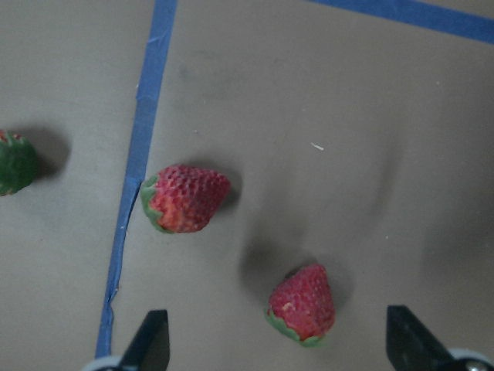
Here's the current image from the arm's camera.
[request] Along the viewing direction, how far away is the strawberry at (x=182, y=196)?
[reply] 15.1cm
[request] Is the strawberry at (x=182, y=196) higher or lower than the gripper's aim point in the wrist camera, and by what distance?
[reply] up by 5.4cm
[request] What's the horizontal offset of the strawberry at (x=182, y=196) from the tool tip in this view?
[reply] left by 4.0cm
